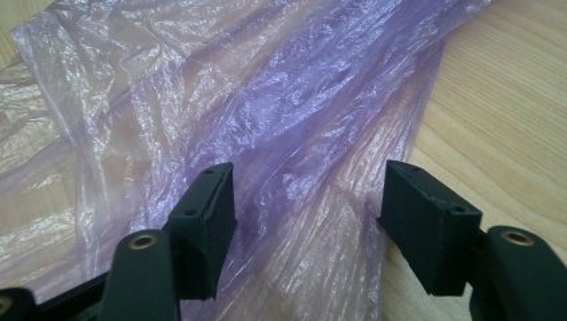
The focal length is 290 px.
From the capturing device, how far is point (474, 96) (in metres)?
0.137

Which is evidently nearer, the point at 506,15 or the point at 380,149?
the point at 380,149

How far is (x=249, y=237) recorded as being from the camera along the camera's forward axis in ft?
0.341

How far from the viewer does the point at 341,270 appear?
98mm

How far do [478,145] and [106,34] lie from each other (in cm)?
19.9

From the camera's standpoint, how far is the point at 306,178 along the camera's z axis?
116mm

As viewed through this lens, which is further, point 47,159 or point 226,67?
point 226,67

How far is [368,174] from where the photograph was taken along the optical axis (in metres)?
0.117

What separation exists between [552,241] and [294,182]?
94 mm

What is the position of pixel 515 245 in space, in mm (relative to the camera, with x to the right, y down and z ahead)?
(46, 17, 57)

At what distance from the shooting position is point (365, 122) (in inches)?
5.12

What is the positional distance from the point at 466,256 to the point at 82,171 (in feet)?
0.449

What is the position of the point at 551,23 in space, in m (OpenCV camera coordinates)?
(0.152, -0.078, 0.164)

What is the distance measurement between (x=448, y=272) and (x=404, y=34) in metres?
0.134

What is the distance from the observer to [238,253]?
4.01 inches

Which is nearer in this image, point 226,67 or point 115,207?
point 115,207

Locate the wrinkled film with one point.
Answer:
[281,113]

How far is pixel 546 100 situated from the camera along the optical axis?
13.5 cm
